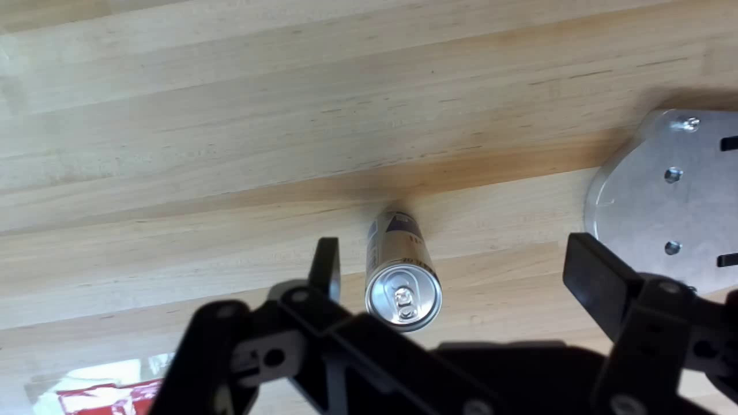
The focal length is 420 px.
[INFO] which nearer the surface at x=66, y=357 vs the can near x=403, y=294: the can near x=403, y=294
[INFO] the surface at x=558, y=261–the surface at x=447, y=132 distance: 17 centimeters
